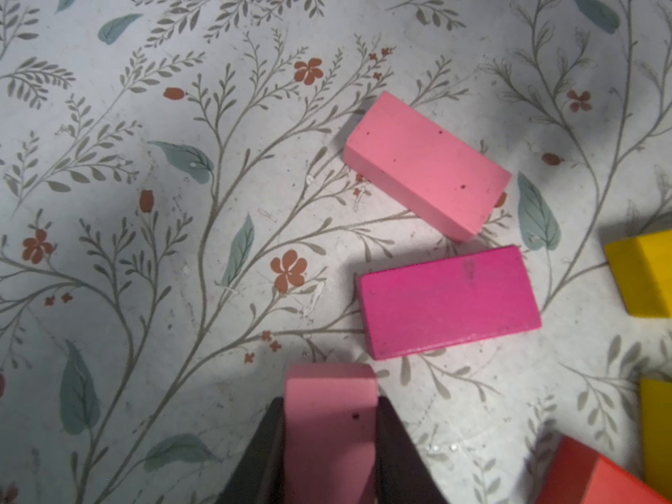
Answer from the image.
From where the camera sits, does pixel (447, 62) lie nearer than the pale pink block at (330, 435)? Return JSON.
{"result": false}

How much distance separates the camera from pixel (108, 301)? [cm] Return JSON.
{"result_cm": 10.9}

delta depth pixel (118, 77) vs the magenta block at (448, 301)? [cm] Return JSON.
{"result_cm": 3.0}

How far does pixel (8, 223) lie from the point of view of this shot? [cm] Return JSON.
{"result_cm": 11.4}

